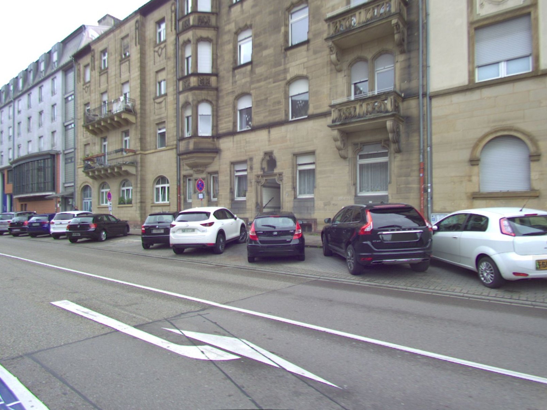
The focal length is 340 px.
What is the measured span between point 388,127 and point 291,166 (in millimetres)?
5168

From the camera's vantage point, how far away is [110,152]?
26.4m

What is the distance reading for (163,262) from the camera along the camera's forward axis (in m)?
11.1

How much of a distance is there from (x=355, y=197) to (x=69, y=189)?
29713 millimetres

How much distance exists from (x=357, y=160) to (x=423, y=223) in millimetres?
7694

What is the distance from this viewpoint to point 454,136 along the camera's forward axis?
1257 cm

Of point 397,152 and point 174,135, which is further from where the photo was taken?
point 174,135

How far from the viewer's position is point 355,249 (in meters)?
8.20

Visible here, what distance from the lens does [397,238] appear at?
7.58 meters

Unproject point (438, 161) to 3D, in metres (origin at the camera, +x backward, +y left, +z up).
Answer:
(-12.86, -6.04, 1.56)

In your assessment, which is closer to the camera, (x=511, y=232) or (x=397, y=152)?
(x=511, y=232)

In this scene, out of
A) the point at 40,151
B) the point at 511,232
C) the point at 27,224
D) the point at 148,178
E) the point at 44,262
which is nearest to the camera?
the point at 511,232

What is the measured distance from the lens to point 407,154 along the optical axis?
13504 mm

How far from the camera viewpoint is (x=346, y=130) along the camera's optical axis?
47.1 feet

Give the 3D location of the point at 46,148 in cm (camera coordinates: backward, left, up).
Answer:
(-3557, 2451, 596)

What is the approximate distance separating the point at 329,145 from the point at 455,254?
28.1ft

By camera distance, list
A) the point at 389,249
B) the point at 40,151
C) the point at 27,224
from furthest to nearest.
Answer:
1. the point at 40,151
2. the point at 27,224
3. the point at 389,249

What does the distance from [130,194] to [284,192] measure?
14.0 metres

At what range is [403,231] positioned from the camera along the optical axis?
24.7 feet

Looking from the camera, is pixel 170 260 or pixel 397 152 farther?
pixel 397 152

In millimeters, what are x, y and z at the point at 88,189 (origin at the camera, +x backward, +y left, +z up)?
(-30035, 16782, 1325)

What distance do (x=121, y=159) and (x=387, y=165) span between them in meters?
19.7

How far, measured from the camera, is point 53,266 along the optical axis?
9871mm
